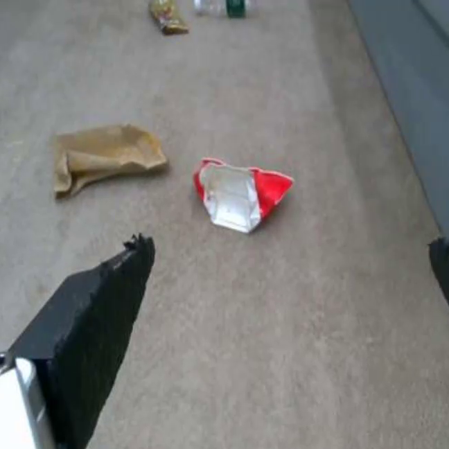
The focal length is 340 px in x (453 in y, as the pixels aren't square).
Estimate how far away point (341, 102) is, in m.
0.729
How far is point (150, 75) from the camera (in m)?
0.772
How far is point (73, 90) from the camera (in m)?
0.727
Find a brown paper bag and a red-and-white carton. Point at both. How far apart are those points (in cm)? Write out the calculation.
Brown paper bag: at (106, 156), depth: about 54.7 cm
Red-and-white carton: at (240, 194), depth: about 49.9 cm
Offset in the image plane: about 23.0 cm
Depth offset = 54.7 - 49.9 = 4.8 cm
Straight-line distance = sqrt(offset in the image plane^2 + depth offset^2) = sqrt(23.0^2 + 4.8^2) = 23.5 cm
